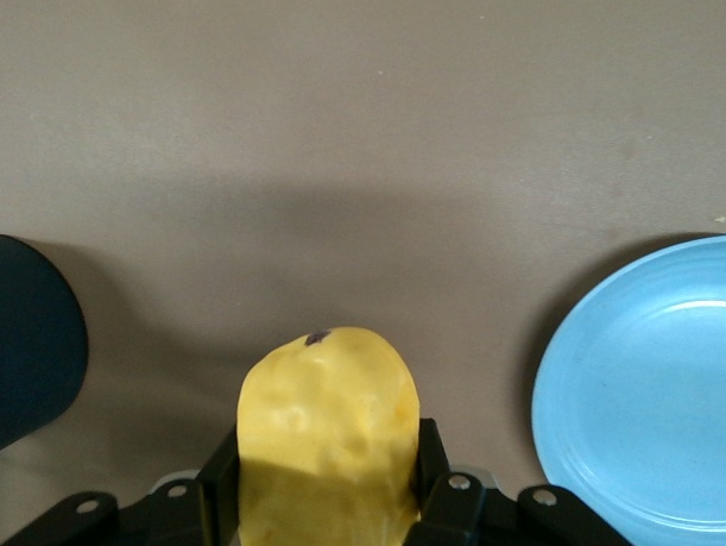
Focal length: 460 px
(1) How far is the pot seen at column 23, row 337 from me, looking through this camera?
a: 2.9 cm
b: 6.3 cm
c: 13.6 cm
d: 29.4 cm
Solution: d
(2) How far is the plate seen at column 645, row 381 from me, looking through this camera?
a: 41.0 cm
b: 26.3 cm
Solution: b
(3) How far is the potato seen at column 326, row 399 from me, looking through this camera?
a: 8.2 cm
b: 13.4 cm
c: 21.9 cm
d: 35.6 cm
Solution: b
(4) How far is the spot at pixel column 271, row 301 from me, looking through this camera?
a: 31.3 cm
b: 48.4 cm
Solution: a
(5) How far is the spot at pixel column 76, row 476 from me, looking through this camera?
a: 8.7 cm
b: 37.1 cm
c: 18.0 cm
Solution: b
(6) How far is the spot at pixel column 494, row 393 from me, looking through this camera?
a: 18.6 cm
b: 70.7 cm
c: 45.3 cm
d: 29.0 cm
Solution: d
